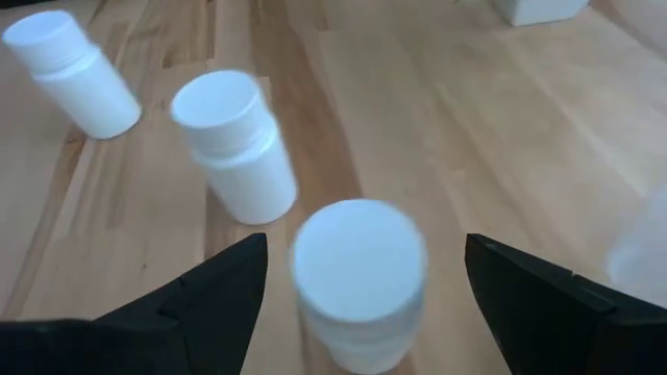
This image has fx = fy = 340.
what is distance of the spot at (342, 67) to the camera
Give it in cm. 25.9 cm
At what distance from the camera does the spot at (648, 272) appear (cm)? 14.7 cm
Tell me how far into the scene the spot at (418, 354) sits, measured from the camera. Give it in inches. 5.4 in
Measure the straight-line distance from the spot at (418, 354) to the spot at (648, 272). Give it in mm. 109 mm
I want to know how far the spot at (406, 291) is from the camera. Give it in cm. 8.3 cm
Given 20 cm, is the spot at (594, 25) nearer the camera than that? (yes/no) no
